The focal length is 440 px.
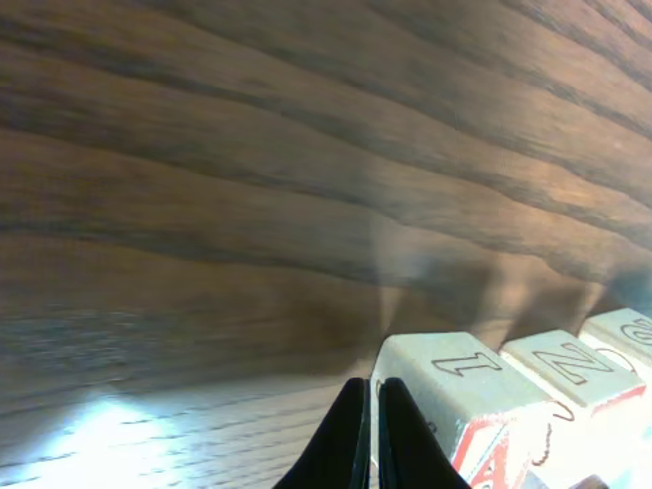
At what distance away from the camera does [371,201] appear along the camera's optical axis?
89 mm

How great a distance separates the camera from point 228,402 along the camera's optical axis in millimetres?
92

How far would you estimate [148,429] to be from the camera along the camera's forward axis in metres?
0.09

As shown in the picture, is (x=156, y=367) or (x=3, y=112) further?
(x=156, y=367)

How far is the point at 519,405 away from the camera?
89 millimetres

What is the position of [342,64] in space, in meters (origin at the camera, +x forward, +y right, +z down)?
(0.076, 0.003, -0.031)

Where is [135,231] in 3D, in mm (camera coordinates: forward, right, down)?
(72, -30, -2)

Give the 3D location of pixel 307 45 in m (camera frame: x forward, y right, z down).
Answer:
(0.073, -0.003, -0.033)

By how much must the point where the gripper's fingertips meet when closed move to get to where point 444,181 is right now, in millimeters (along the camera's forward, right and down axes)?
(1, 17, -48)

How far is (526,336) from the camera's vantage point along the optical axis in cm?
13.3

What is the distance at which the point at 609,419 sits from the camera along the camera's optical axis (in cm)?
11.1

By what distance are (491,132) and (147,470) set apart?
0.10 metres

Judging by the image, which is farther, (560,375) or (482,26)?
(560,375)

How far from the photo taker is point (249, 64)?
0.230 feet

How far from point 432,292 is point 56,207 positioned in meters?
0.08

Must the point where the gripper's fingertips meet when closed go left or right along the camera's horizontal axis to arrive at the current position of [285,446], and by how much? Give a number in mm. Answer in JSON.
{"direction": "left", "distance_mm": 18}

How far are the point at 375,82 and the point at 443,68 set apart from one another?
0.052 feet

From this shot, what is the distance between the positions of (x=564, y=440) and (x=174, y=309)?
10.1 centimetres

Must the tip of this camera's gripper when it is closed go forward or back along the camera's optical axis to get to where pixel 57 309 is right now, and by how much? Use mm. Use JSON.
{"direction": "back", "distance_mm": 23}

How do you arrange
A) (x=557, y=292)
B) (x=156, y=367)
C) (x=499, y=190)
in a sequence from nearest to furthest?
(x=156, y=367) < (x=499, y=190) < (x=557, y=292)

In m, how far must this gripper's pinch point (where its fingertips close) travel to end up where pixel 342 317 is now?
0.02

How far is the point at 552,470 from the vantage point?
0.11 meters

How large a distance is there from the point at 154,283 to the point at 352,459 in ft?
0.14

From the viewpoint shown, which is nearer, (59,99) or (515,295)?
(59,99)

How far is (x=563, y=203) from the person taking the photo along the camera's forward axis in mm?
117

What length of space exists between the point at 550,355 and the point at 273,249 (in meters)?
0.09

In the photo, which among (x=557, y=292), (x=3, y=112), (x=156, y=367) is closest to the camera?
(x=3, y=112)
